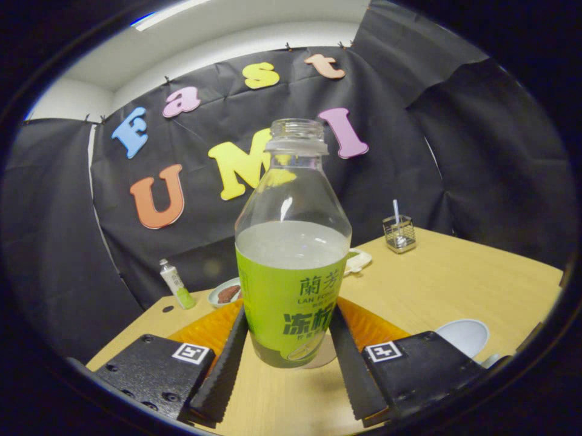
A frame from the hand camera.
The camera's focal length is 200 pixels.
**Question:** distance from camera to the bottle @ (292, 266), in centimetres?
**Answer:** It's roughly 8.1 cm from the lens.

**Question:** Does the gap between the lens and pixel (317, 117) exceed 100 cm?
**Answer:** nope

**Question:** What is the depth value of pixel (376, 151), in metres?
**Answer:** Maybe 0.808 m.

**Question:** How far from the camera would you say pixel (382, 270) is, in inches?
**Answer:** It's about 17.9 in away.

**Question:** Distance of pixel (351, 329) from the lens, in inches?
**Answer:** Looks like 3.6 in.

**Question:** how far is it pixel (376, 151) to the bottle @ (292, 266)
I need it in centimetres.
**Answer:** Somewhere around 91.6 cm.

